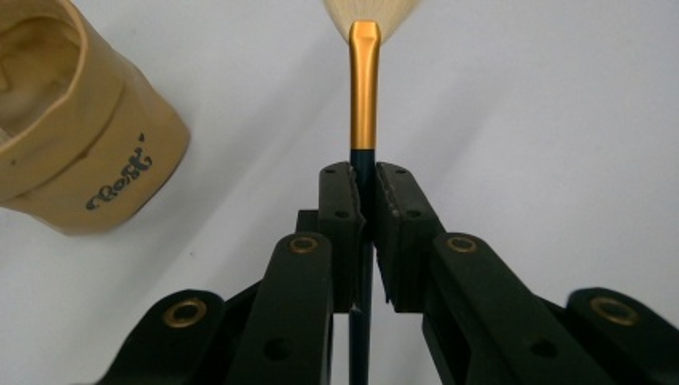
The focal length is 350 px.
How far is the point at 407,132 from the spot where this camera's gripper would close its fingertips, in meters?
0.080

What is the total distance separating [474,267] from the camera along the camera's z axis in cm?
6.7

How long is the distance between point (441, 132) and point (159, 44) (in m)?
0.165

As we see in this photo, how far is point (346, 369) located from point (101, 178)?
131 mm

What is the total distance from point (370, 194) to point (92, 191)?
116mm

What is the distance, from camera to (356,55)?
0.089 m

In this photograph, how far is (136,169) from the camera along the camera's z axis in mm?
151

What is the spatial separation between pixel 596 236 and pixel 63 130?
0.732 feet

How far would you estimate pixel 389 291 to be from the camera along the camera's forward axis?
84 millimetres

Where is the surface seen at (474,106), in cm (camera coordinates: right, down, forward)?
(7.1, -4.5, 18.1)

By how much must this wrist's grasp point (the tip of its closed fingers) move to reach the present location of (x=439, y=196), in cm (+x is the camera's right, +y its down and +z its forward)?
(3.9, 0.0, 6.0)

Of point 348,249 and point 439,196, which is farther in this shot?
point 439,196

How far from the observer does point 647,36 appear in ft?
0.613

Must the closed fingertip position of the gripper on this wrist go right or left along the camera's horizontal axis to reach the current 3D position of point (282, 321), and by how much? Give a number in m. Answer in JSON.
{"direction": "left", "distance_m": 0.019}

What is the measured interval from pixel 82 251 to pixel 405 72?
0.621 ft

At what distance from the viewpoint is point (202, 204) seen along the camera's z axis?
17.5 centimetres

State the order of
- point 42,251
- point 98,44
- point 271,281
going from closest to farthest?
point 271,281 < point 98,44 < point 42,251

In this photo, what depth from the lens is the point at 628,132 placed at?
0.175m

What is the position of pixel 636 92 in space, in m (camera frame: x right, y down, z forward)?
(0.155, -0.052, 0.180)

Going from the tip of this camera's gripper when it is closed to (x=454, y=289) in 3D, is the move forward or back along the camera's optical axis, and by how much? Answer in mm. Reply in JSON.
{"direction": "back", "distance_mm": 47}

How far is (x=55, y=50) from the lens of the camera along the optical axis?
0.150 metres

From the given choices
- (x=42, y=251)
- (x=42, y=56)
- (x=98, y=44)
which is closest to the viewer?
(x=98, y=44)

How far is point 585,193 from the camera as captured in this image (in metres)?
0.169

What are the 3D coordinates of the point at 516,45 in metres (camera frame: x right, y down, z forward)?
(0.096, -0.080, 0.189)

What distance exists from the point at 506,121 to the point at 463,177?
0.039 meters

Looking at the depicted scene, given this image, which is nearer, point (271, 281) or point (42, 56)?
point (271, 281)
